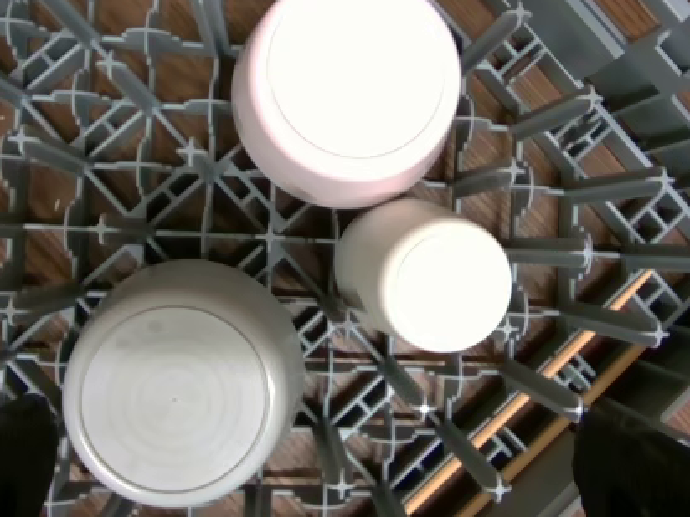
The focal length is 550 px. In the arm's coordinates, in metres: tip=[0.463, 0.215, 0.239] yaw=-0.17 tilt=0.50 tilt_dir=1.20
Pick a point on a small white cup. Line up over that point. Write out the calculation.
Small white cup: pixel (422, 265)
Where the gripper would land: (277, 314)
Gap right in the image ~ 0.058 m
Gap up in the image ~ 0.025 m
Image right, in the arm's axes = (cos(yaw), sin(yaw)) = (cos(-0.17), sin(-0.17)) = (0.986, -0.169)
Image up, in the arm's axes = (-sin(yaw), cos(yaw)) = (0.169, 0.986)
Move = gap right * image right + gap up * image up = 0.058 * (0.986, -0.169) + 0.025 * (0.169, 0.986) = (0.061, 0.015) m
Target = tip + move = (0.463, 0.215) + (0.061, 0.015) = (0.524, 0.230) m
Length of the move = sqrt(0.061**2 + 0.015**2) = 0.063 m
Lined up to begin with (within 0.02 m)? 0.063 >= 0.02, so no
